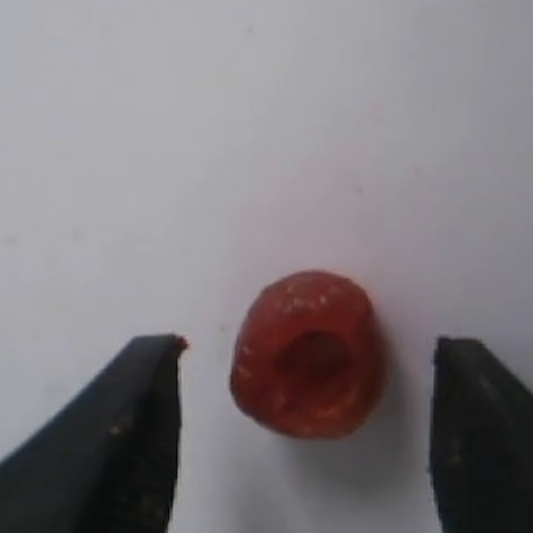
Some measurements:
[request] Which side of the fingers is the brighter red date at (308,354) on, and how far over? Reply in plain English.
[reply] 0.1 cm left to line up with the brighter red date at (308,354).
